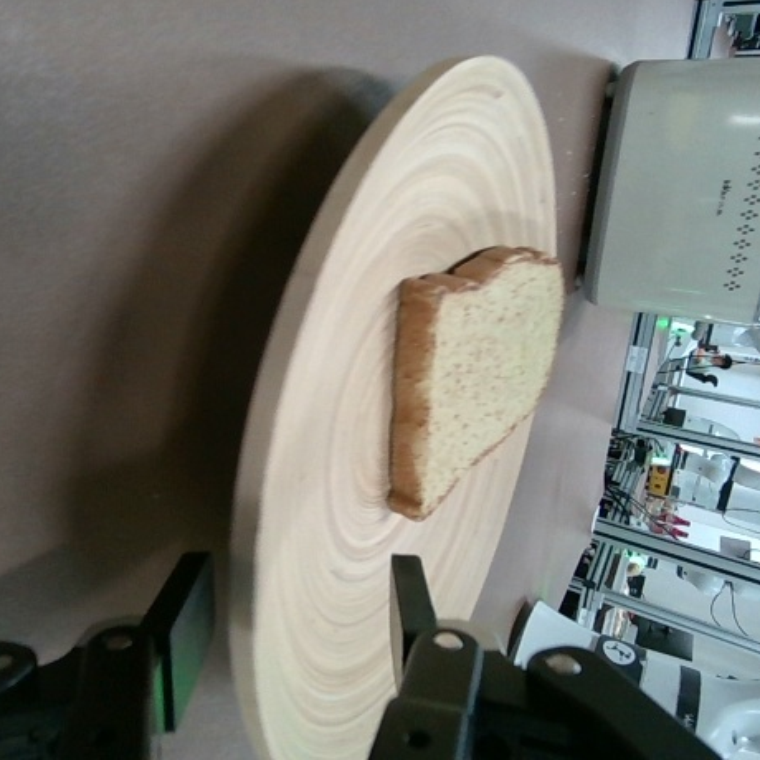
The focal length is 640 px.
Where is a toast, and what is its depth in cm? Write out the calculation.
Position in the image: (476, 379)
Edges: (467, 474), (484, 248)
Span in pixels = √((484 - 467)² + (474 - 248)²) = 227 px
Real span ≈ 11.7 cm
Depth = focal length · real span / span in pixels = 640 · 11.7 / 227 = 33.0 cm
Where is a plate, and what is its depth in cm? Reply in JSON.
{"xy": [352, 465], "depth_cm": 26.6}
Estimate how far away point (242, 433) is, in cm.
22.0
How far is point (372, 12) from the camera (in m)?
0.24
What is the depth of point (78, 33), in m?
0.14
